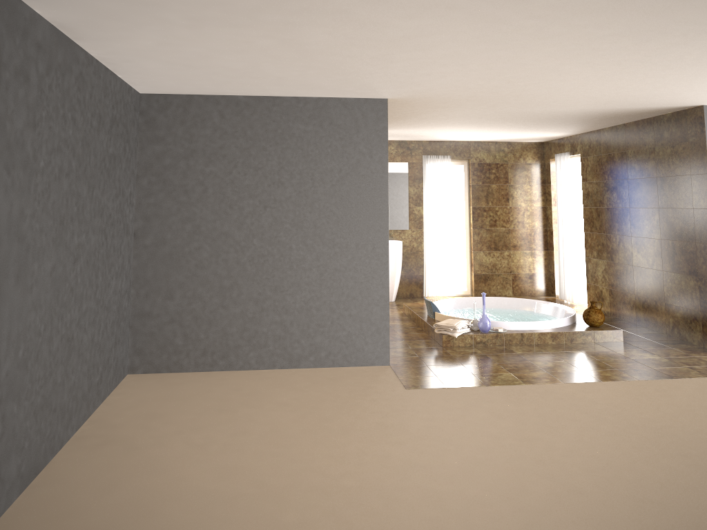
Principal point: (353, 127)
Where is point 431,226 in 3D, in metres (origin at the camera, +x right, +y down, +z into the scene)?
(1.24, 1.58, 9.53)

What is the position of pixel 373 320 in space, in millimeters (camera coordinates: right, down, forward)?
(189, 1789, 5535)

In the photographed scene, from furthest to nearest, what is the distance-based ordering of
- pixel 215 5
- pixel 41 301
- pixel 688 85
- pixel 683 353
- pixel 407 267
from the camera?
1. pixel 407 267
2. pixel 683 353
3. pixel 688 85
4. pixel 41 301
5. pixel 215 5

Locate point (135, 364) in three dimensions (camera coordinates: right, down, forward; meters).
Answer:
(-1.91, 2.08, 5.24)

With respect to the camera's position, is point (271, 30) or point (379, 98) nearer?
point (271, 30)

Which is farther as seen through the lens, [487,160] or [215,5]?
[487,160]

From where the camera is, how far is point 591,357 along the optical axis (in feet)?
18.9

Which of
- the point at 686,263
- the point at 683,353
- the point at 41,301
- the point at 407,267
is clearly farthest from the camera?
the point at 407,267

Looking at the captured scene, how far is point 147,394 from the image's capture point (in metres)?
4.68

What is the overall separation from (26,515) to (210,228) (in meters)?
2.77

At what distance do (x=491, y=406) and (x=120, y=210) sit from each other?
3.29 metres

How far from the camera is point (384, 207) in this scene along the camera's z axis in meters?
5.68

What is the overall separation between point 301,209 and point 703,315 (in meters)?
4.32

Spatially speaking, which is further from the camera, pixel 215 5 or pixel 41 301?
pixel 41 301

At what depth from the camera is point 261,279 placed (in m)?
5.46

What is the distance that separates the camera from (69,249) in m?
3.73

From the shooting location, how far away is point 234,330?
17.6 feet

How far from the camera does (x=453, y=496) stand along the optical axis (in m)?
3.05

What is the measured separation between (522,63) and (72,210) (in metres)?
3.22

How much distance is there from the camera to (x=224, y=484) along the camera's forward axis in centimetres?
318

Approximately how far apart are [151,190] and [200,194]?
0.44 metres

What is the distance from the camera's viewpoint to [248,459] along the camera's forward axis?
11.5 feet

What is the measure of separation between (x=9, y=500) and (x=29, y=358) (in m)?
0.65
